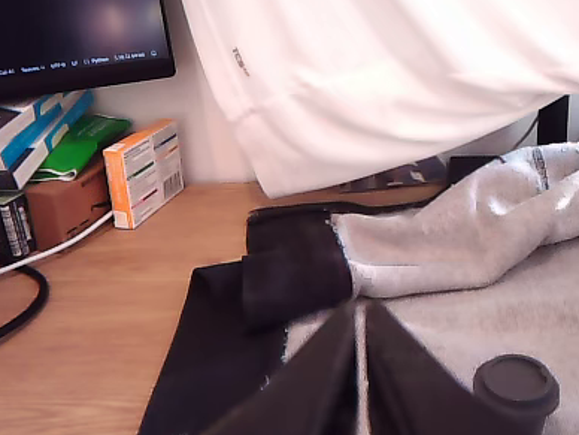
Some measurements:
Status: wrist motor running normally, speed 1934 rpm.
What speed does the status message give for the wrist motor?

The wrist motor speed is 1934 rpm.

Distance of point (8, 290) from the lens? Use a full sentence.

Point (8, 290) appears at a camera distance of 514 mm.

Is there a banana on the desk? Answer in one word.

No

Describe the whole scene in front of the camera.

A wooden desk has a grey and black garment or cloth spread over its right side, with a white cloth hanging above it. On the left, part of a dark monitor screen sits above a stack of boxes, a green packet and an orange and white box. Dark gripper fingers and a round black object are at the bottom of the picture.

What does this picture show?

It shows a wooden desk with grey and black fabric on it, a white cloth hanging behind, and boxes beneath a monitor on the left.

